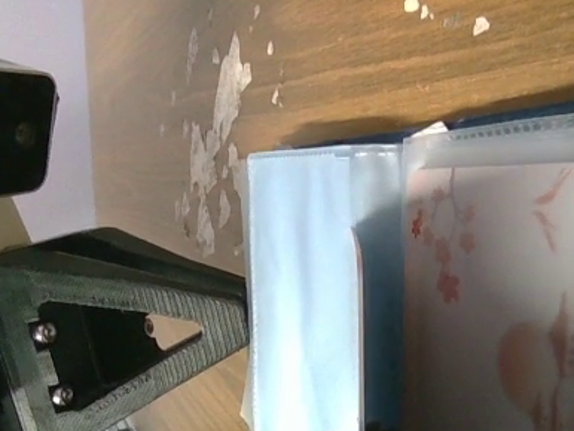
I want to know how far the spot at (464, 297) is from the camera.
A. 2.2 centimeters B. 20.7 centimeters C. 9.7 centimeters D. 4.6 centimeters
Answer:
C
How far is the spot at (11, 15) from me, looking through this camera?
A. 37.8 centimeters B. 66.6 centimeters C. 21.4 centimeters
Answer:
B
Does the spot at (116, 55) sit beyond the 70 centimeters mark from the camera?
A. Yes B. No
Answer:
B
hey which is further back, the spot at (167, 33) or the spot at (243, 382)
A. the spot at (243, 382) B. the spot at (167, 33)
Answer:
B
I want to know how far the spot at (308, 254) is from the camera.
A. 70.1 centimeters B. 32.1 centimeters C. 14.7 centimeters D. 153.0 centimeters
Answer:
C
